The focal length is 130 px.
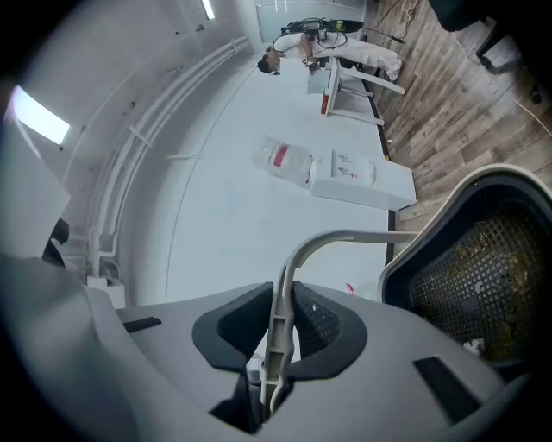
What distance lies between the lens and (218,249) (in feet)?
3.42

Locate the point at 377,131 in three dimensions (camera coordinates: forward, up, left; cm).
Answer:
(115.0, 104.3, -114.6)

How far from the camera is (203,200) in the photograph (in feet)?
3.76

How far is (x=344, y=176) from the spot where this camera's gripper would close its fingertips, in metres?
0.88

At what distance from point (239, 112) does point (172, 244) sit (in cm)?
173.8

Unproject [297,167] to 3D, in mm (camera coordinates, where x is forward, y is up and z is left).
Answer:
(900, 376, -129)

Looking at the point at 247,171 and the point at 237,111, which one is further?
the point at 237,111

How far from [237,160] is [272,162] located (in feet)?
1.61

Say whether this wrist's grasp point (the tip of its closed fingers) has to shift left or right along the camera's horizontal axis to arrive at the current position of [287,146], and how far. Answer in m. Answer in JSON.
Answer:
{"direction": "right", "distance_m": 0.062}

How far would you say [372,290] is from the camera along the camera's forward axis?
0.87 metres

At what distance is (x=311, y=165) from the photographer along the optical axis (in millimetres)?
914

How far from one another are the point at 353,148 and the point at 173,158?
210.5 centimetres

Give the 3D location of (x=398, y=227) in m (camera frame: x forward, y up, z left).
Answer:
(0.866, -0.061, -0.979)

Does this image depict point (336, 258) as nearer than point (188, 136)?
Yes

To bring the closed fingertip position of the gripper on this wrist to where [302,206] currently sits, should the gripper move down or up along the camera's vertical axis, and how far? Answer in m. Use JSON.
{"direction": "up", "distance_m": 0.162}

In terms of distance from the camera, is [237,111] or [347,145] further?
[237,111]

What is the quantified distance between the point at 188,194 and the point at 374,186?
64.72 inches

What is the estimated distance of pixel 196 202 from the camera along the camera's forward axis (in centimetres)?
115.2

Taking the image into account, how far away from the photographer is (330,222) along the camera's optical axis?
1.01m

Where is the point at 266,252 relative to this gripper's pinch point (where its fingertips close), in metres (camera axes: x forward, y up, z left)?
(0.901, -0.202, 0.096)

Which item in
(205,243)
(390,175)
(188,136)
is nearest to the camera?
(390,175)

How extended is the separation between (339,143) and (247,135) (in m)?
0.96

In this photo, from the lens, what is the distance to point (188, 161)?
1266 millimetres

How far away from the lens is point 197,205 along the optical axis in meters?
1.14

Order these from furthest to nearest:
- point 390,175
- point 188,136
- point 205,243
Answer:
point 188,136, point 205,243, point 390,175

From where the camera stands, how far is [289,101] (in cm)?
132.9

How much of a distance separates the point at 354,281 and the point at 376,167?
88.3cm
